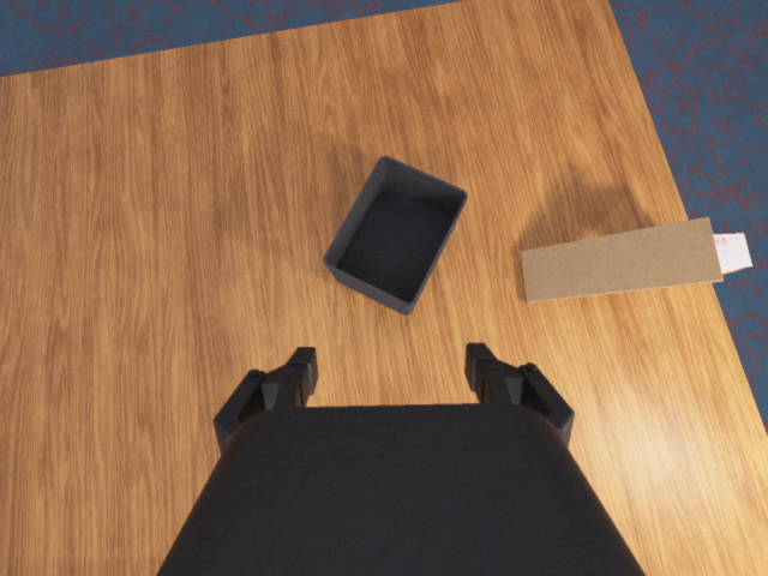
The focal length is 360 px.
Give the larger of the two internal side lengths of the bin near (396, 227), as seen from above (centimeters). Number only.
15.9
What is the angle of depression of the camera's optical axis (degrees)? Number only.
78
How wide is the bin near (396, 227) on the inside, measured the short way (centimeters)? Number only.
11.9
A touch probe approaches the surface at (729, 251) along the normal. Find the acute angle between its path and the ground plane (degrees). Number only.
90
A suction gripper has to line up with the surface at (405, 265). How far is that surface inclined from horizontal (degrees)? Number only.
0
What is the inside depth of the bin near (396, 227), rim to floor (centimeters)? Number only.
8.5
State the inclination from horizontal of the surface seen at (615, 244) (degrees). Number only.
30
